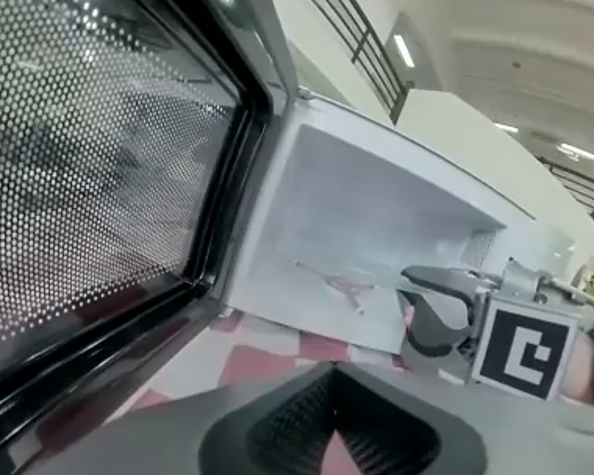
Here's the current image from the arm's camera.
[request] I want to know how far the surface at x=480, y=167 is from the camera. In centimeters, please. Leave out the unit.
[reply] 258.6
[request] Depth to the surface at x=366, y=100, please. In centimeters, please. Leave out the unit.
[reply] 295.6
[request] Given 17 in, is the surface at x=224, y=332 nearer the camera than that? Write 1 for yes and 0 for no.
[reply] 1
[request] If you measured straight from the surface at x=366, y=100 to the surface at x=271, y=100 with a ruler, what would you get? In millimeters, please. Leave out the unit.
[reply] 3456
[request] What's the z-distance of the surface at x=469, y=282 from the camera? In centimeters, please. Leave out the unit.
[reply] 17.3
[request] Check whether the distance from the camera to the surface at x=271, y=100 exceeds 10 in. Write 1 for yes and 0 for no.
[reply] 0
